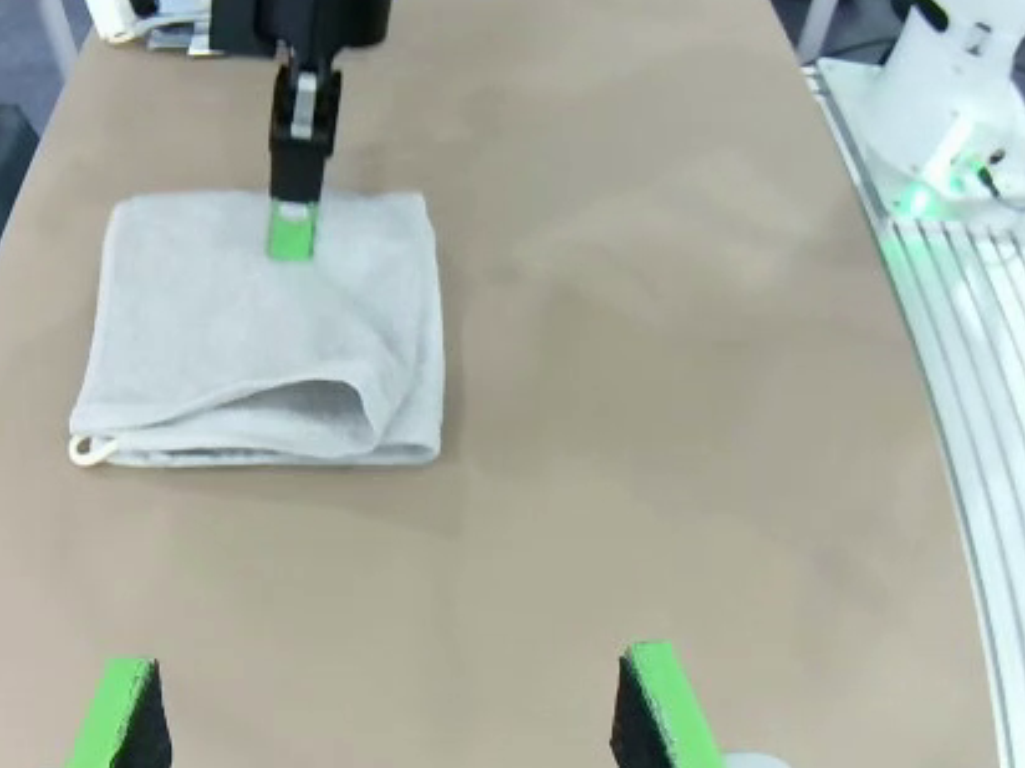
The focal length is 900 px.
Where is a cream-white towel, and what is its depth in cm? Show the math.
Location: (272, 334)
Edges: (93, 329), (441, 329)
Size in the image = 441 - 93 = 348 px
Actual size ≈ 19.9 cm
Depth = focal length · actual size / size in the image = 900 · 19.9 / 348 = 51.5 cm
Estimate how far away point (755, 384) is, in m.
0.49
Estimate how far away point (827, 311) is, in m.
0.52
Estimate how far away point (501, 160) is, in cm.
58.7
